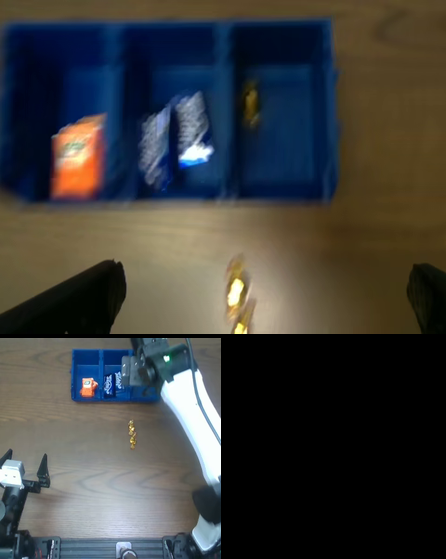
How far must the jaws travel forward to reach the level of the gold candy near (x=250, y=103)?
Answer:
26.5 centimetres
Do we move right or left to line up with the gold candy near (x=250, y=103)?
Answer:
left
